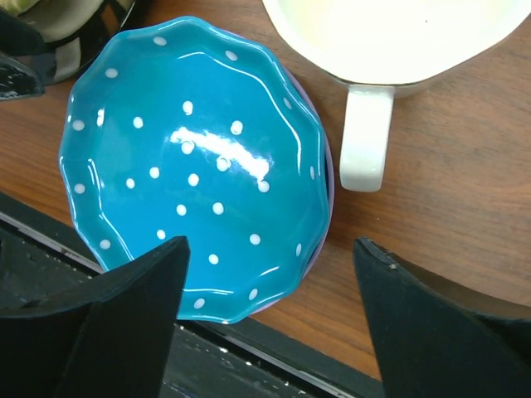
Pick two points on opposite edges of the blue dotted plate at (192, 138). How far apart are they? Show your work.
Actual span ≈ 19.0 cm
Edges: (74, 86), (317, 245)
Span in the image = √((317 − 74)² + (245 − 86)²) = 290 px
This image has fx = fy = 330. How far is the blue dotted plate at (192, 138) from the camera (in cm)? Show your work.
Depth = focal length × actual span ÷ span in the image = 330 × 19.0 ÷ 290 = 21.6 cm
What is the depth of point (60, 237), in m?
0.304
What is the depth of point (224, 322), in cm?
21.9
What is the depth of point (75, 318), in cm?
6.7
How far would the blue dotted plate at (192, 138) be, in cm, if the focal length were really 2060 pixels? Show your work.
Depth = focal length × actual span ÷ span in the image = 2060 × 19.0 ÷ 290 = 135.0 cm
